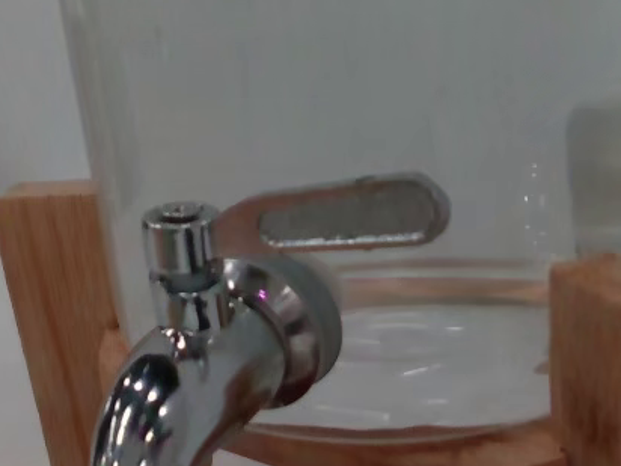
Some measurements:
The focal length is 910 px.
Quick one: depth of the faucet near 189,367? Roughly is fine. 16 cm
i need the depth for the spot at 522,74
Roughly is fine. 19 cm
Tell me the distance between the camera and the spot at 409,389. Roughly is fine. 21 cm
The spot at 136,148 is how far from the camera? Roughly is fine. 20 cm
Depth-wise, how much farther is the spot at 64,228 than the spot at 354,398? Roughly is fine. 5 cm
